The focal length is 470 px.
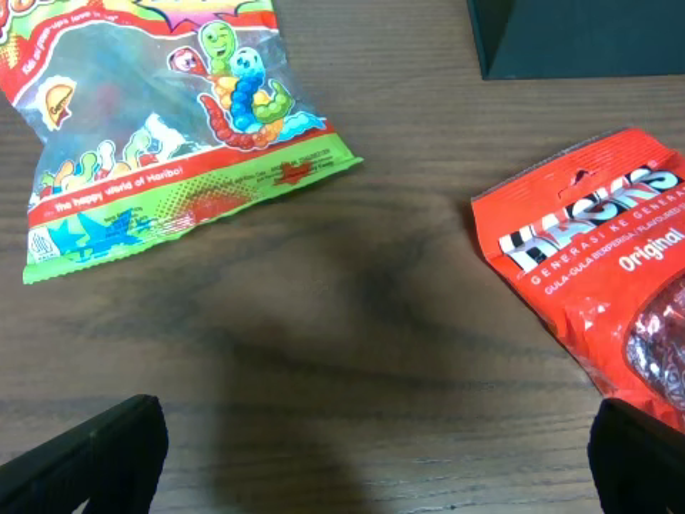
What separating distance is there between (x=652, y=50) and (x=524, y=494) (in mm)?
221

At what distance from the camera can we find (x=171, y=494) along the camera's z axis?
0.586ft

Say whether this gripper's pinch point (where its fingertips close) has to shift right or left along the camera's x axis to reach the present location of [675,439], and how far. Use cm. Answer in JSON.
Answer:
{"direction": "right", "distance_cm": 4.7}

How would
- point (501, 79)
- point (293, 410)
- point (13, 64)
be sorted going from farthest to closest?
point (501, 79)
point (13, 64)
point (293, 410)

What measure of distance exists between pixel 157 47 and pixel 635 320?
0.227 metres

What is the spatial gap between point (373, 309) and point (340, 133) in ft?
0.297

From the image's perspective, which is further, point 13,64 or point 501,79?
point 501,79

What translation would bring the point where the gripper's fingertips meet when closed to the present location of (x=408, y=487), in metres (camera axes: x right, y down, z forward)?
(0.020, 0.055, 0.082)

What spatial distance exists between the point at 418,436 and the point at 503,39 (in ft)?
0.599

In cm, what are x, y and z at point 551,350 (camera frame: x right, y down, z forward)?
(9.0, 4.0, 19.3)

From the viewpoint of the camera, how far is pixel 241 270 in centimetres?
20.8

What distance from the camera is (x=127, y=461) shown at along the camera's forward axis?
0.086 m

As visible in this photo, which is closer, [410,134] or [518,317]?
[518,317]

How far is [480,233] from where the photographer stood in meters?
0.192

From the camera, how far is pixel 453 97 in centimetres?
23.8

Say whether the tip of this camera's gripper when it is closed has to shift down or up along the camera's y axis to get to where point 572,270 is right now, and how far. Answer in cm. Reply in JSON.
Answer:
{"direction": "up", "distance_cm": 2.8}

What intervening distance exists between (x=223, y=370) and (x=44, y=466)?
0.418 feet

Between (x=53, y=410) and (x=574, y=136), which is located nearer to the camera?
(x=53, y=410)

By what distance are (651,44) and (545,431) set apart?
19.5 centimetres

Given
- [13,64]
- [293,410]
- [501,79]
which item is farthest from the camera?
[501,79]

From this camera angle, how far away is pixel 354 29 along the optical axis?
0.835 ft

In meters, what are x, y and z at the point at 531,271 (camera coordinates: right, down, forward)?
(0.077, 0.006, 0.183)

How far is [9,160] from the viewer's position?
229mm

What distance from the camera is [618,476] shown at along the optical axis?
0.081 m

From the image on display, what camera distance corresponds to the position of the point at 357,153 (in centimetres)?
22.7

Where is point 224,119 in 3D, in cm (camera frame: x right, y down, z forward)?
(-5.0, -5.8, 20.0)

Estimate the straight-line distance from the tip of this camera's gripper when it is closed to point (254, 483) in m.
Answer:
0.106
